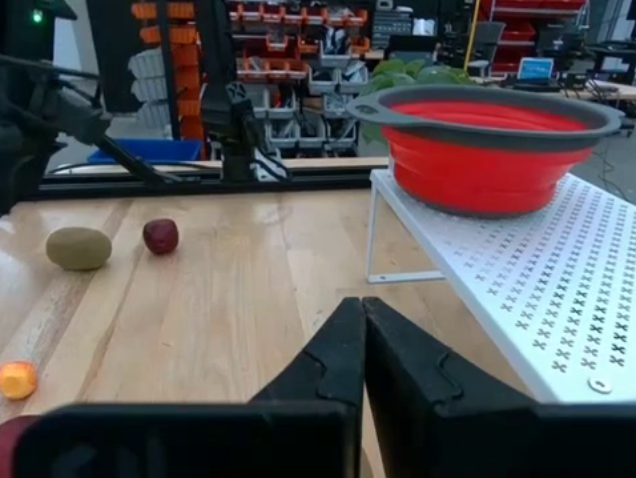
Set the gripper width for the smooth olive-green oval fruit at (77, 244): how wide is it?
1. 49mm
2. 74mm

1

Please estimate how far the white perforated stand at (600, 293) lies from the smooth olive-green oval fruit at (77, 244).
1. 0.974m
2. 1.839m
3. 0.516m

3

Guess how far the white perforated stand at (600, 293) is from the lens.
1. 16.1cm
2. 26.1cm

2

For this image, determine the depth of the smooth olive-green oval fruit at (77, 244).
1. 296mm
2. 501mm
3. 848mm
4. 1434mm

2

